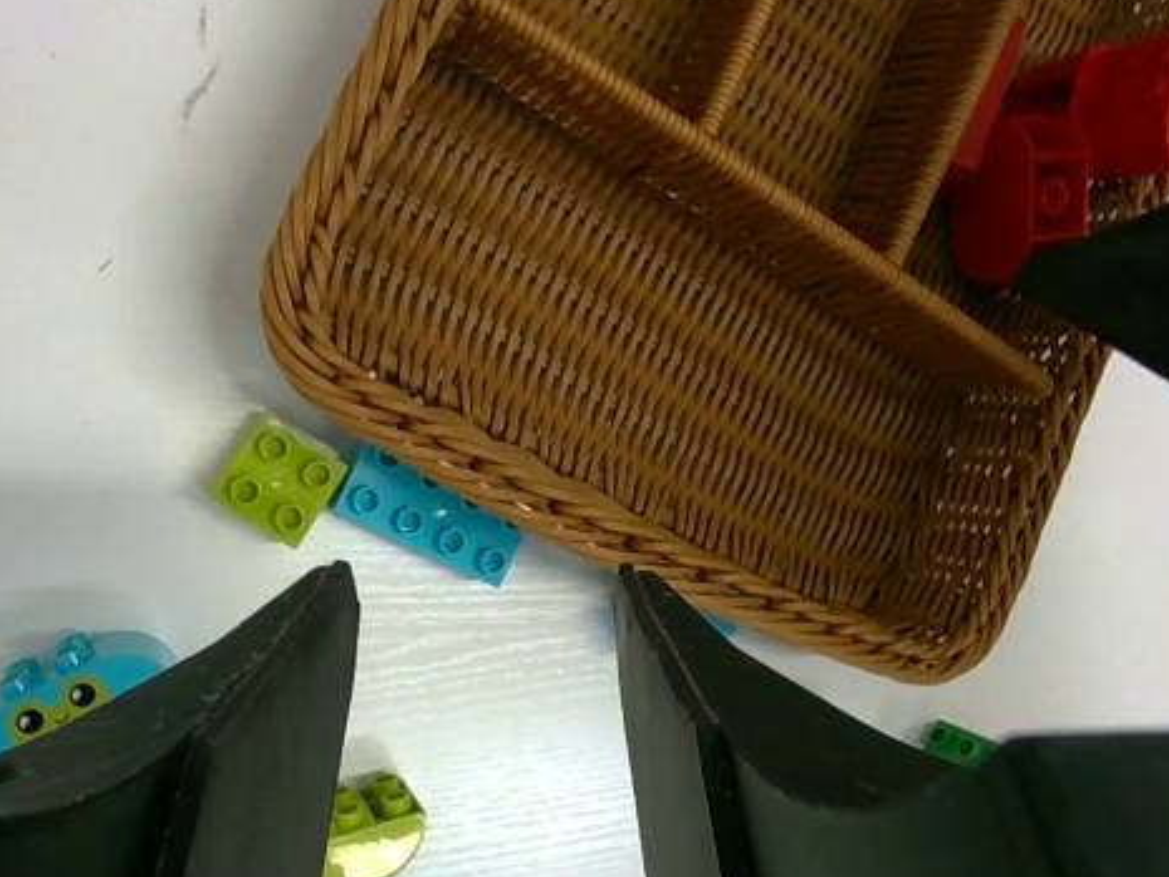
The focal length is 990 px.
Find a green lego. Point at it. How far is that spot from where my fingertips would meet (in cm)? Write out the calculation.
Where the fingertips would meet: pixel (483, 589), depth ≈ 14.9 cm
Green lego: pixel (280, 478), depth ≈ 30.5 cm
Ahead = object depth − fingertip depth = 30.5 − 14.9 = 15.6 cm
Right of the fingertips ≈ -7.0 cm
Down from the fingertips ≈ -1.5 cm
Distance = √(ahead² + right² + down²) = √(15.6² + (-7.0)² + (-1.5)²) = 17.2 cm
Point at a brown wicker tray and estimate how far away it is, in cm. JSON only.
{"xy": [609, 262], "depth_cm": 35.2}
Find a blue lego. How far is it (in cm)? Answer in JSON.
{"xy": [46, 692], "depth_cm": 27.3}
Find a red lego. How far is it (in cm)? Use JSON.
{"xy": [1024, 199], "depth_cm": 37.5}
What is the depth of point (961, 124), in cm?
34.4
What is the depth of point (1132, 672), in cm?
47.8
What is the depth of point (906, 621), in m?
0.380
